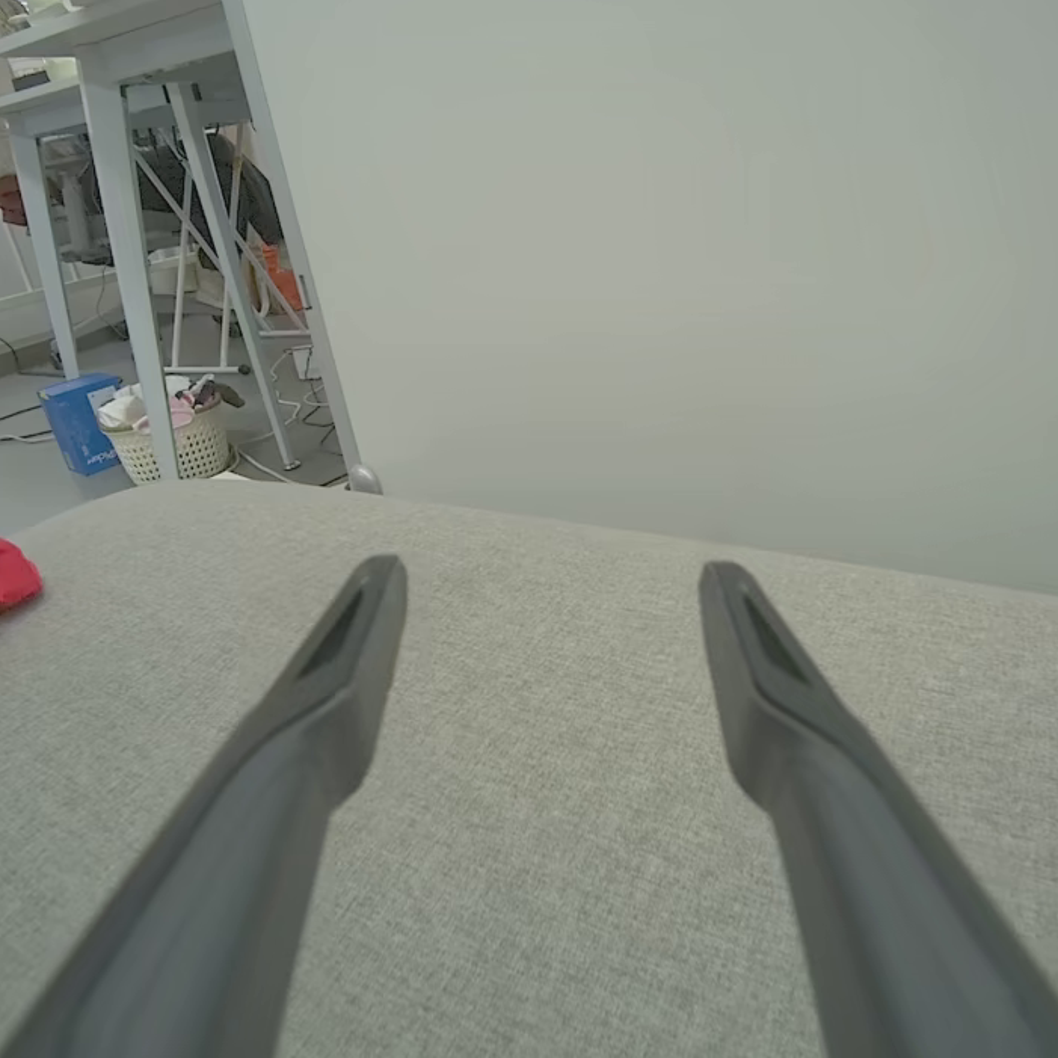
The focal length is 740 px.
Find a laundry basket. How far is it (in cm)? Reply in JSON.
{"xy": [202, 436], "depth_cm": 150.7}
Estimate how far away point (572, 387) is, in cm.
63.3
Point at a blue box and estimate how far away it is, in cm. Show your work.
Position in the image: (76, 396)
Opposite edges: (77, 378), (105, 467)
Span in the image = sqrt((105 - 77)**2 + (467 - 378)**2) = 93 px
True span ~ 20.6 cm
Depth = focal length * true span / span in the image = 740 * 20.6 / 93 = 163.9 cm
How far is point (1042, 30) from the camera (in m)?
0.369
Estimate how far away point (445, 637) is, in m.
0.318
